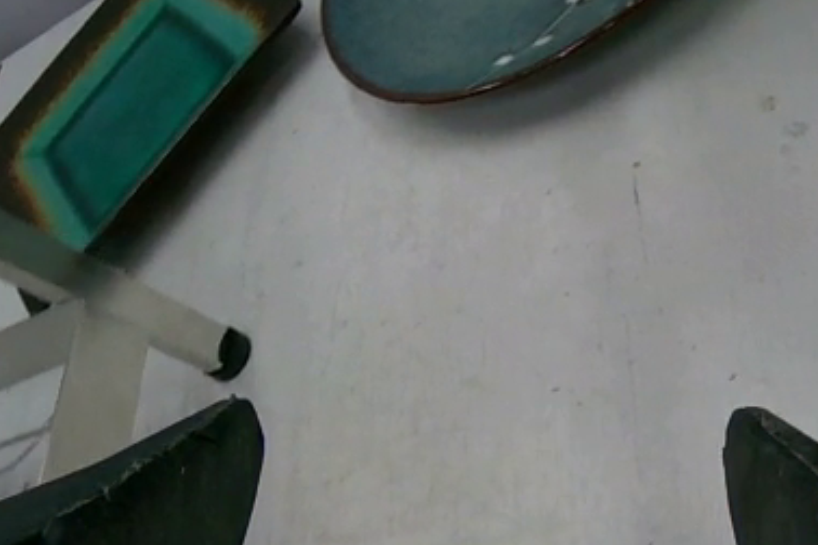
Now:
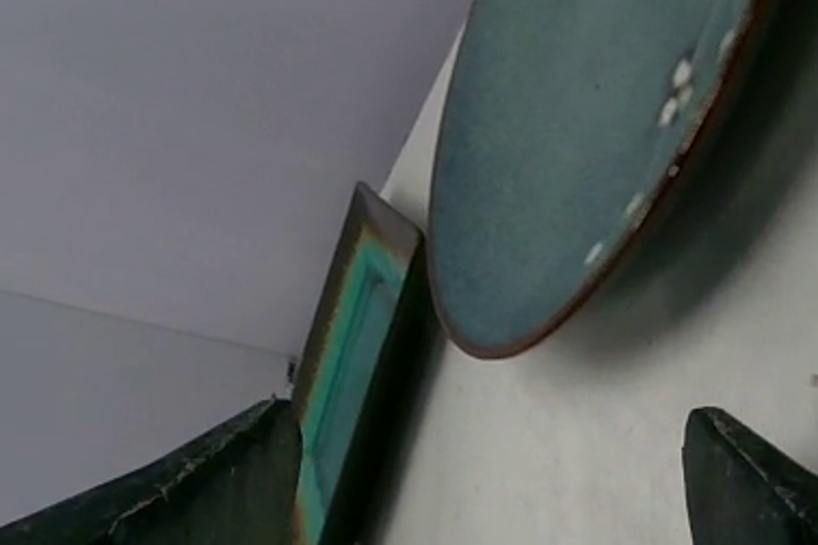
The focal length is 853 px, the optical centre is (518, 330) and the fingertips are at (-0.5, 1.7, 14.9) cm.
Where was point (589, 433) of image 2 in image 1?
[448, 175]
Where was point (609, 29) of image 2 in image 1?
out of view
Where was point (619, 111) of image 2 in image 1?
out of view
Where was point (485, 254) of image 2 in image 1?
[380, 35]
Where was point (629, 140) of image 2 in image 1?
[536, 2]
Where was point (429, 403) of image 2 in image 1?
[248, 139]
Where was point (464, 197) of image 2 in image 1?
out of view
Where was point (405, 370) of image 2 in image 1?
[219, 113]
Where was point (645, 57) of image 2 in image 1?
out of view
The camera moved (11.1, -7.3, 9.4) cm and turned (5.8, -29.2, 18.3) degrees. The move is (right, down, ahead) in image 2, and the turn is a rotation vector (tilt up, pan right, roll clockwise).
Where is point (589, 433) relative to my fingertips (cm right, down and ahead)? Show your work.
Same point in image 1: (448, 175)
Lens distortion: small
With the camera's turn undone = (448, 175) rotated by (-5.8, 29.2, -18.3) degrees = (860, 213)
Parallax in x = 860 - 589 = 271 px
Pixels from centre = 860 - 518 = 342 px
Depth = (focal length * move right - pixels from centre * move ahead) / parallax = (853 * 11.1 - 342 * 9.4) / 271 = (9468.3 - 3214.8) / 271 = 6253.5 / 271 = 23.1 cm
Right of the camera = (x - centre x) * depth / focal length = (589 - 518) * 23.1 / 853 = 1.9 cm
Down from the camera = (y - centre y) * depth / focal length = (433 - 330) * 23.1 / 853 = 2.8 cm
Offset = (right, down, depth) - fingertips = (1.9, 2.8, 23.1) - (-0.5, 1.7, 14.9) = (2.4, 1.1, 8.2) cm
Would closing now pinch that exact spot? no
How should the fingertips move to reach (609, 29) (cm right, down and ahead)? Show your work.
Same point in image 1: out of view, so can't triangulate
Depth by eye: about 26.2 cm
Right of the camera = (x - centre x) * depth / focal length = (609 - 518) * 26.2 / 853 = 2.8 cm
Down from the camera = (y - centre y) * depth / focal length = (29 - 330) * 26.2 / 853 = -9.2 cm
Offset = (right, down, depth) - fingertips = (2.8, -9.2, 26.2) - (-0.5, 1.7, 14.9) = (3.3, -10.9, 11.3) cm
Would closing now pinch that exact spot? no
